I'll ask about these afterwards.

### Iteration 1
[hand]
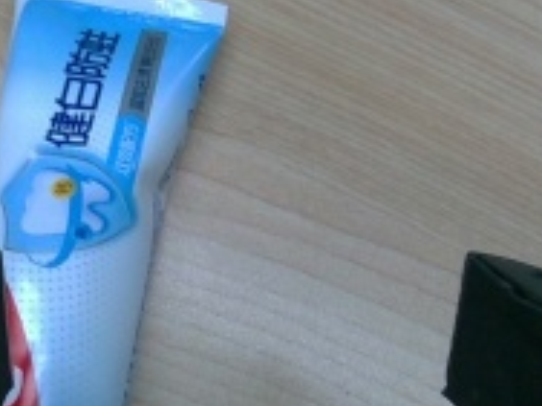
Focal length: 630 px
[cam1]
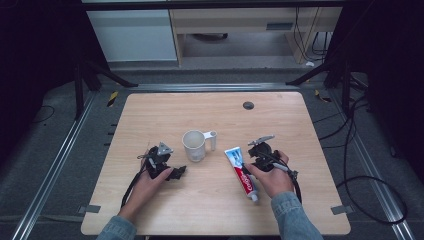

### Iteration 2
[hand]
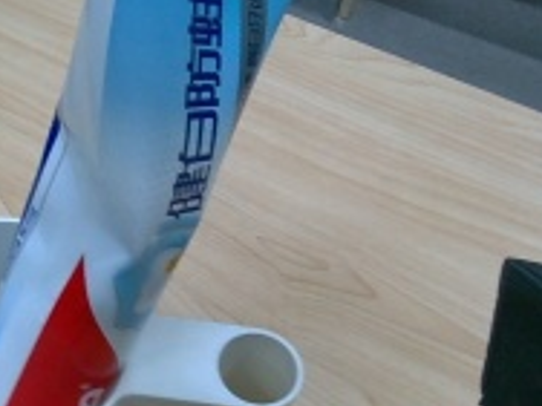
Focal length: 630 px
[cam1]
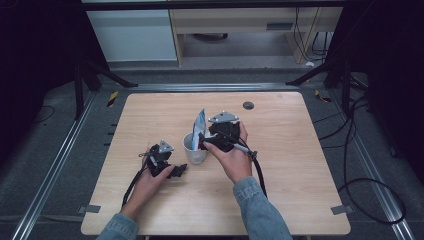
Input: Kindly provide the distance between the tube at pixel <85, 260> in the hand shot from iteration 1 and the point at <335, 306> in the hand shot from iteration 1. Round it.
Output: approximately 7 centimetres
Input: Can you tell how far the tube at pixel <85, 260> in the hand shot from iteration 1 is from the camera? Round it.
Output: approximately 13 centimetres
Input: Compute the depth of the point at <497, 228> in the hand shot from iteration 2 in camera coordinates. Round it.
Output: approximately 34 centimetres
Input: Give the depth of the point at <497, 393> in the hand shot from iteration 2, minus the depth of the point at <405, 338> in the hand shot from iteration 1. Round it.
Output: -7 centimetres
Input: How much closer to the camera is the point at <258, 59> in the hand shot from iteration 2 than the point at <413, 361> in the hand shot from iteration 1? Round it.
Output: 4 centimetres
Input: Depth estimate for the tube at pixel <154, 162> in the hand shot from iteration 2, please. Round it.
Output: approximately 12 centimetres
